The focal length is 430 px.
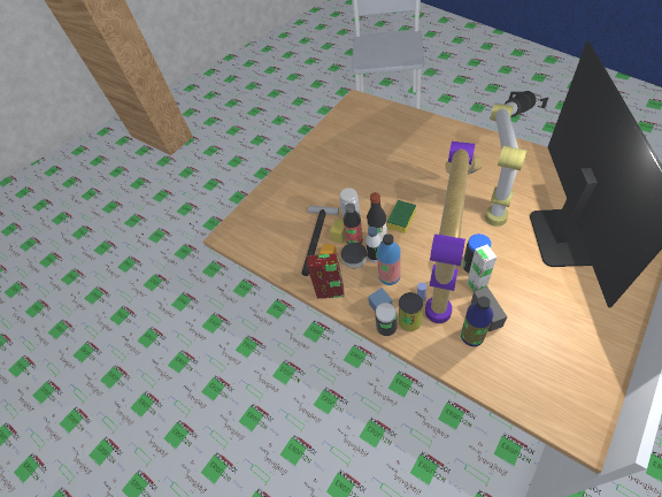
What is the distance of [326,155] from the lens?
1720 millimetres

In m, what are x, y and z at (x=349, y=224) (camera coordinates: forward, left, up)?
(1.346, -0.060, 0.075)

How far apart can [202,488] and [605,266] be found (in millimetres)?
1707

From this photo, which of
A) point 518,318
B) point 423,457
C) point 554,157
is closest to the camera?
point 518,318

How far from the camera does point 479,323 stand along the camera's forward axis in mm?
1080

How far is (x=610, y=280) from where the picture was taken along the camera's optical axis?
42.51 inches

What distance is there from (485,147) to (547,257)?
0.525 m

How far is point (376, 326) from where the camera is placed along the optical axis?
1239mm

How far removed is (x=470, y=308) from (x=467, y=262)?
0.772 ft

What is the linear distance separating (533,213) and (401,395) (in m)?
0.975

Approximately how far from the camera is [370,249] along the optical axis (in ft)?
4.389

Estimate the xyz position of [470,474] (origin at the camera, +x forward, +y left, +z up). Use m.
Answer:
(1.693, -0.550, -0.889)

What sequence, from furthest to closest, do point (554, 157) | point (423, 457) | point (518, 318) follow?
1. point (423, 457)
2. point (554, 157)
3. point (518, 318)

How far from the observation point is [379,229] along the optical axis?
4.397ft

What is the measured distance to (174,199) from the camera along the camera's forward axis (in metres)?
2.796

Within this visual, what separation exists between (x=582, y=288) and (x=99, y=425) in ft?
6.842

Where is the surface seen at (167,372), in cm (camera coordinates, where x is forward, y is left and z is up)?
(210.4, 80.6, -60.8)

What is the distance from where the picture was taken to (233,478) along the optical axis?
5.886 ft

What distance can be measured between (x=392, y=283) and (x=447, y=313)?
0.639ft

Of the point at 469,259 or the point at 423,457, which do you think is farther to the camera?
the point at 423,457

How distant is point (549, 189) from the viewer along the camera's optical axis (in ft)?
4.850
